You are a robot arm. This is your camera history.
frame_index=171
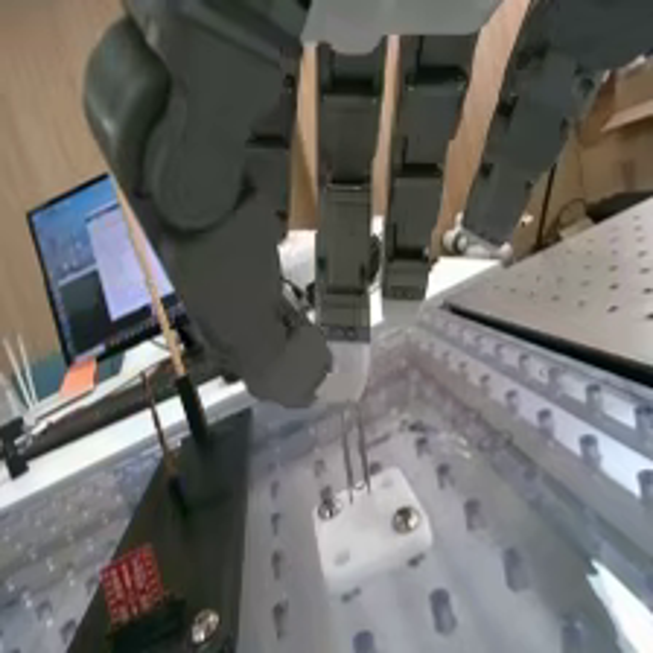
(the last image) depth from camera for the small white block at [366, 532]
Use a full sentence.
The estimated depth of the small white block at [366, 532] from the camera is 147 mm.

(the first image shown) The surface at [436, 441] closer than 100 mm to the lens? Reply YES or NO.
NO

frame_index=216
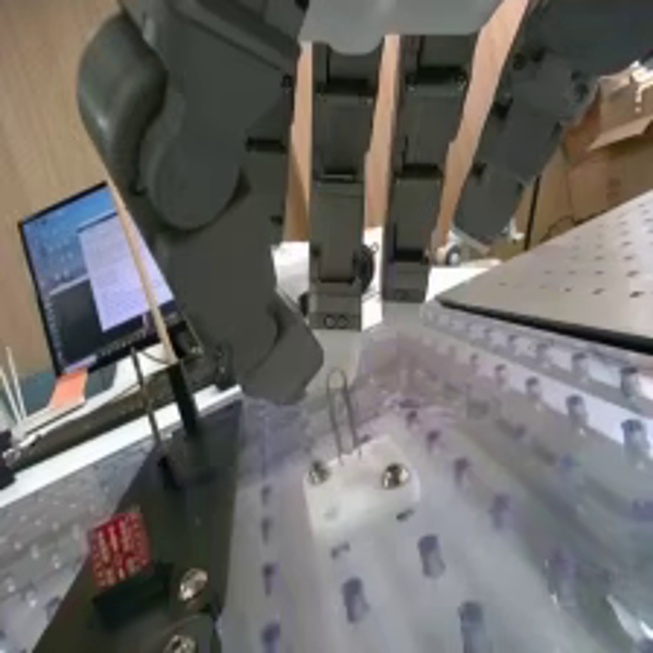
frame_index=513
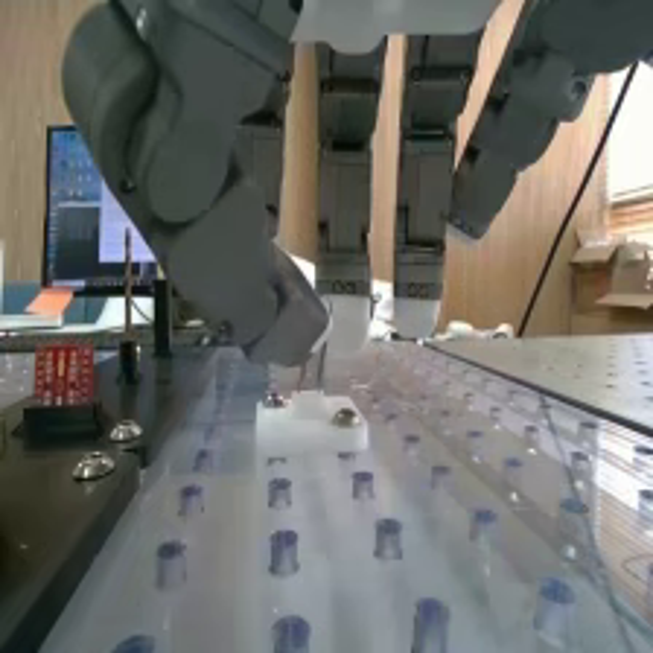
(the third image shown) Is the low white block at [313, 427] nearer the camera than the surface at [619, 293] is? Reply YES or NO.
YES

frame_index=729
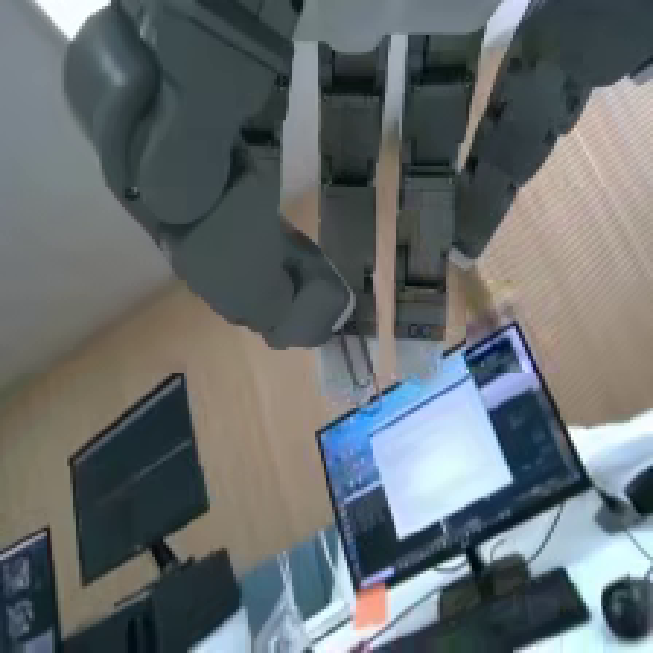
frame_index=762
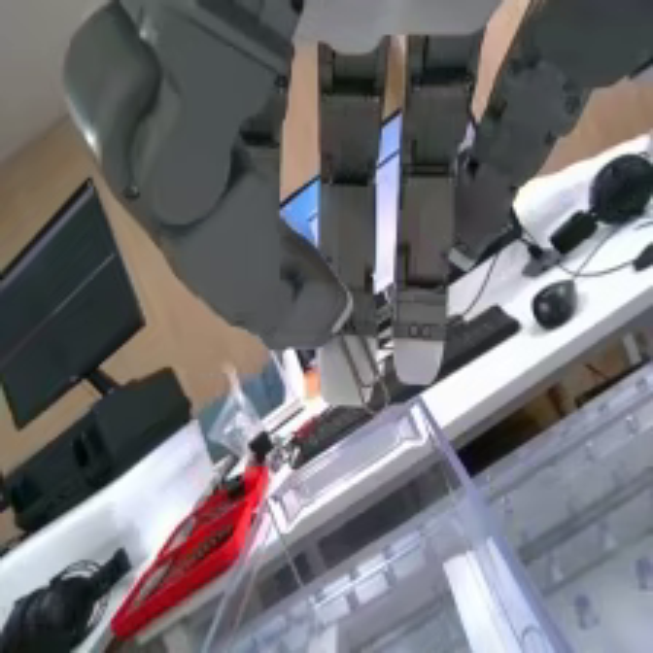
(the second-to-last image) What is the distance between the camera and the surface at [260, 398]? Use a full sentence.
The camera is separated from the surface at [260, 398] by 2920 mm.

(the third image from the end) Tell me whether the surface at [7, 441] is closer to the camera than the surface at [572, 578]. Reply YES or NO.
NO

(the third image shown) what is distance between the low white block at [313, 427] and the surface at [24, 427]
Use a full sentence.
distance from the low white block at [313, 427] to the surface at [24, 427] is roughly 99 mm

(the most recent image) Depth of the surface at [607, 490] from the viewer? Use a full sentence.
The depth of the surface at [607, 490] is 198 mm.

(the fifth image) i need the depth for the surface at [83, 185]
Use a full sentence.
The range from the camera to the surface at [83, 185] is 1025 mm.

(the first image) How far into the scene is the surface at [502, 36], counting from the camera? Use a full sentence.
As far as I can tell, the surface at [502, 36] is 2778 mm from the camera.

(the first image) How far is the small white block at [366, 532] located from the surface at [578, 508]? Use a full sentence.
The distance of the small white block at [366, 532] from the surface at [578, 508] is about 71 mm.

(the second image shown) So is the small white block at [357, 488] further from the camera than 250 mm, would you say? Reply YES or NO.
NO

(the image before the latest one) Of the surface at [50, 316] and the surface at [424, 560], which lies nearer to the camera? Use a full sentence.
From the camera's viewpoint, the closer of the surface at [50, 316] and the surface at [424, 560] is the surface at [424, 560].

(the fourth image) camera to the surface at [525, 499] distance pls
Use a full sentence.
Measured from the camera, the surface at [525, 499] is 842 mm away.

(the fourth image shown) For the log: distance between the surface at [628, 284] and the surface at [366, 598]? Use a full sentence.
The distance of the surface at [628, 284] from the surface at [366, 598] is about 2265 mm.

